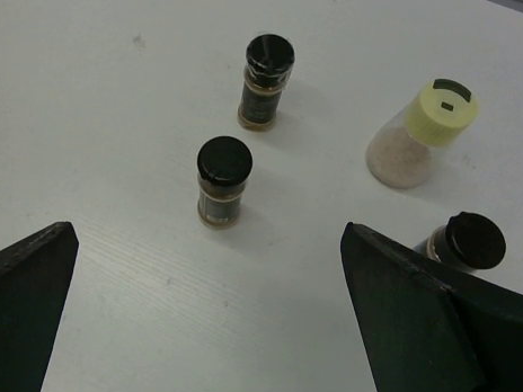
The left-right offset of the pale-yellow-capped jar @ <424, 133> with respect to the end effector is 18 centimetres right.
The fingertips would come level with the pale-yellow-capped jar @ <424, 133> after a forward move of 18 centimetres.
